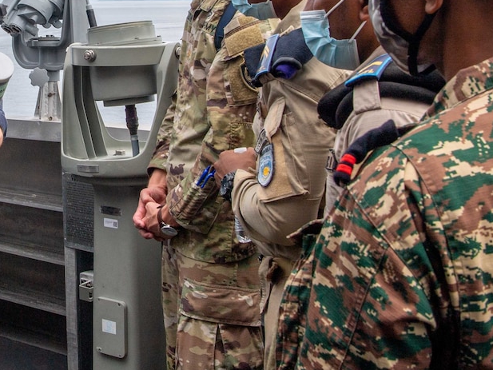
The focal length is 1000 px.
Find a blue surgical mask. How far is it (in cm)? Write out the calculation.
Location: (327, 41)
Edge pixels: (312, 10), (350, 69)
Size in pixels = √((350 - 312)² + (69 - 10)²) = 70 px
Physical size ≈ 11.2 cm
Depth = focal length · physical size / size in pixels = 1000 · 11.2 / 70 = 160.0 cm
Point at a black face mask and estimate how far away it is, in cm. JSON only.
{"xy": [391, 25], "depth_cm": 118.4}
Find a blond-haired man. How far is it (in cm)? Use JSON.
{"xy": [193, 198], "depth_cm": 191.4}
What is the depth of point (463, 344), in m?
1.084
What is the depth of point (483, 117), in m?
1.085
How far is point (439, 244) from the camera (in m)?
1.062
